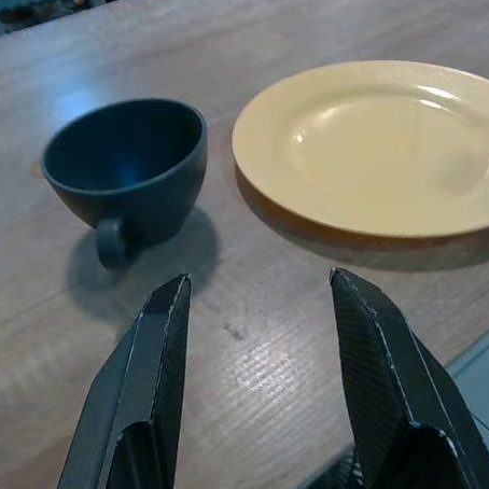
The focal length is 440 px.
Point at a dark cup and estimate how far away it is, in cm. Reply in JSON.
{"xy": [125, 165], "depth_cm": 28.9}
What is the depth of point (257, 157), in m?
0.31
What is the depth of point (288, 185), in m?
0.29
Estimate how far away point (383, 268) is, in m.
0.24
